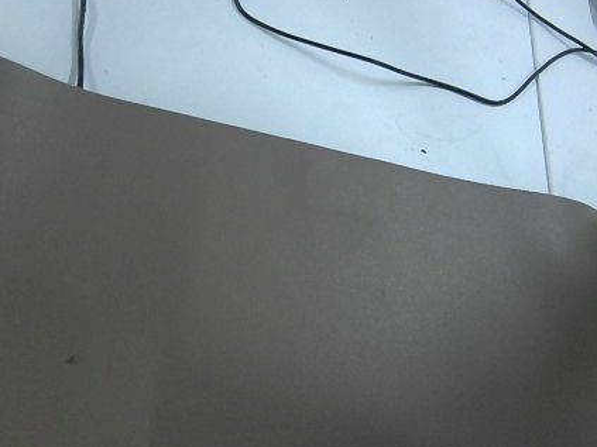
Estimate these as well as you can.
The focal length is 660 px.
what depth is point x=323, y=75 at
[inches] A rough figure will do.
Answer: 18 inches.
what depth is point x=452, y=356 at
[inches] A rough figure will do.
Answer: 11 inches.
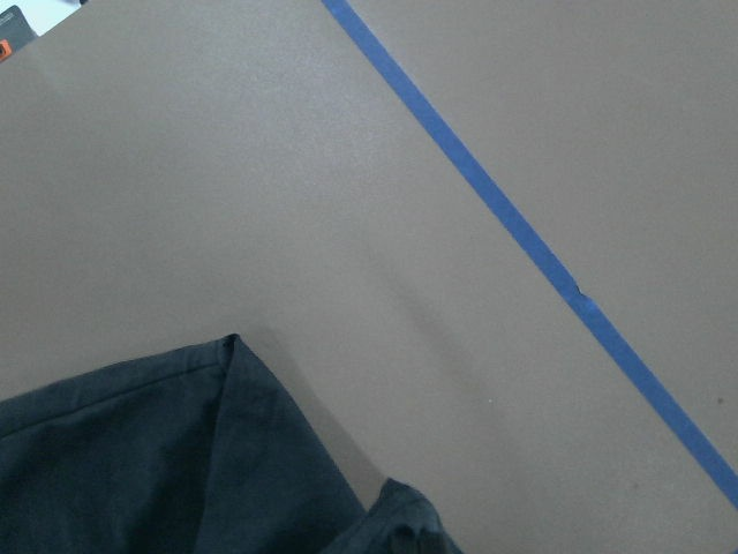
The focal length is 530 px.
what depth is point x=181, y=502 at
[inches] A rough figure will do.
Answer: 9 inches.
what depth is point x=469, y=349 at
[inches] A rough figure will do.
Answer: 10 inches.
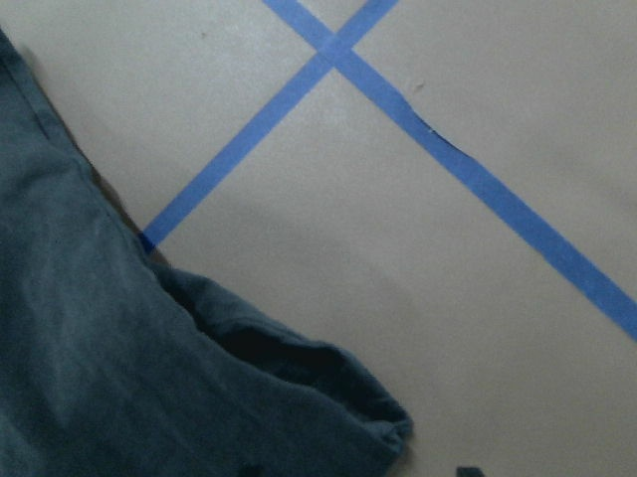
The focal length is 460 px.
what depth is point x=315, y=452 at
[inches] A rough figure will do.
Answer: 6 inches.
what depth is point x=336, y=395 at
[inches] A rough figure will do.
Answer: 7 inches.
